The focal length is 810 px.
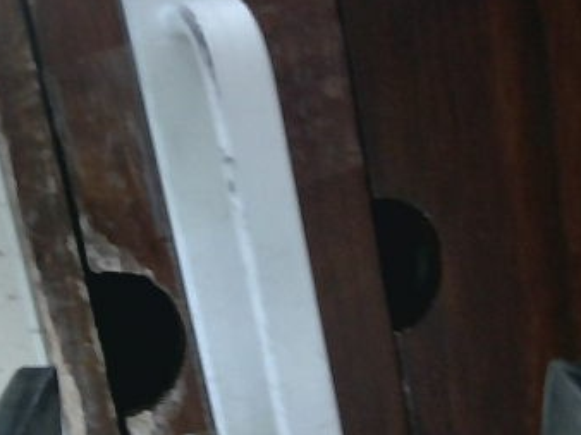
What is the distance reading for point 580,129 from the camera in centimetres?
24.4

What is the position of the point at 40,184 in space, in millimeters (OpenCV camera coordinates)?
(-59, -8, 185)

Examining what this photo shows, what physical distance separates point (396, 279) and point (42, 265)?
97 millimetres

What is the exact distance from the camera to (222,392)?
0.672 feet

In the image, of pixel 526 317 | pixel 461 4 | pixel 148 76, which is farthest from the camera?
pixel 526 317

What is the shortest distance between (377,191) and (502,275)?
4.9 cm

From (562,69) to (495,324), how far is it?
0.077m

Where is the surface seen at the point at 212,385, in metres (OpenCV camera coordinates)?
(-0.020, 0.042, 0.205)

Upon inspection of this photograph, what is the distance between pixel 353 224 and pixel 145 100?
0.066 metres

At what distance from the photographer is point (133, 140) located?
192 millimetres

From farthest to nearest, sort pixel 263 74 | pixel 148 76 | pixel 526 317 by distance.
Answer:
pixel 526 317
pixel 148 76
pixel 263 74

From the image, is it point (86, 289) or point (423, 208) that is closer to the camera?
point (86, 289)

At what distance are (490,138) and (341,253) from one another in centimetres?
5.6

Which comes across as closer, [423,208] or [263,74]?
[263,74]

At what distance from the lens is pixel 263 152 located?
168 millimetres

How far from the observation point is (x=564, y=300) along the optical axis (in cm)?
25.1

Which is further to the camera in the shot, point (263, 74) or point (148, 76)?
point (148, 76)

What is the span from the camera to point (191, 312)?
201mm

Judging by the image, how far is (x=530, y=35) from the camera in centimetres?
23.2

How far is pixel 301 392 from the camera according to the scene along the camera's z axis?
18.1 cm

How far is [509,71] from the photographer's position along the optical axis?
23.2 centimetres

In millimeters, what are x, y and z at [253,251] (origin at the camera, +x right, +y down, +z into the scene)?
(-8, 7, 172)

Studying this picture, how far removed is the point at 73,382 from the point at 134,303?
24 millimetres
